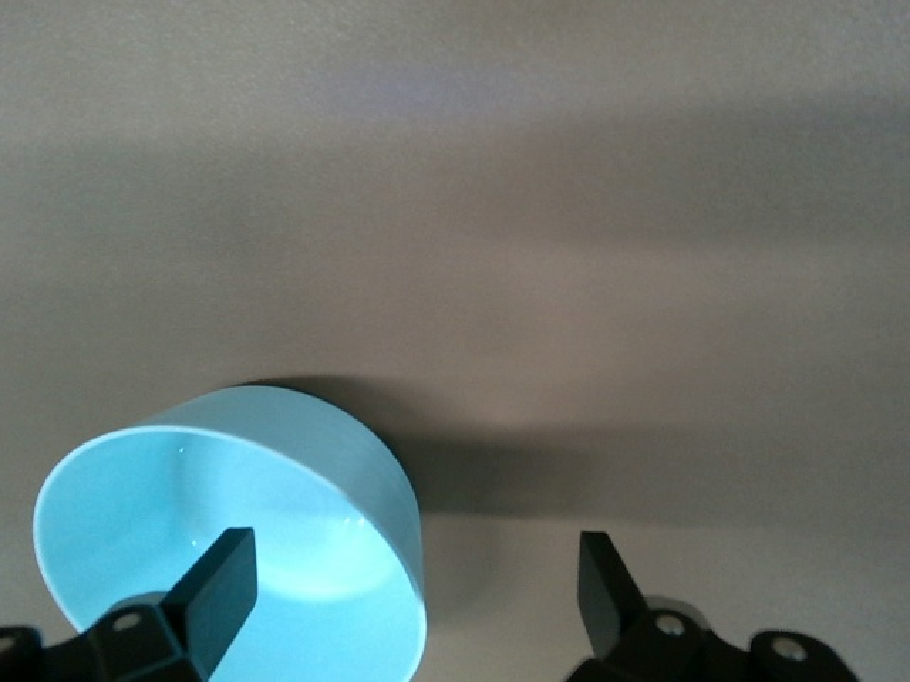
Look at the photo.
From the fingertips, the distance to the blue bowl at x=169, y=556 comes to 11 cm.
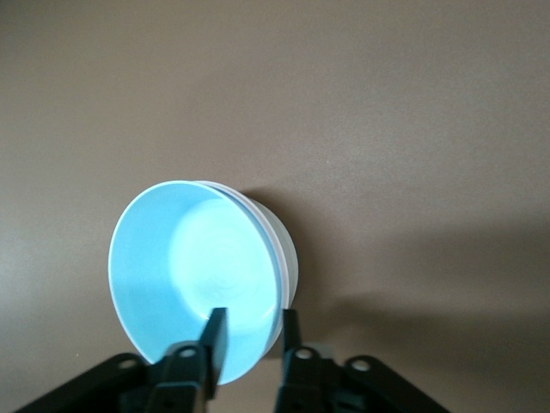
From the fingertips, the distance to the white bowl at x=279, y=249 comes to 5 cm.
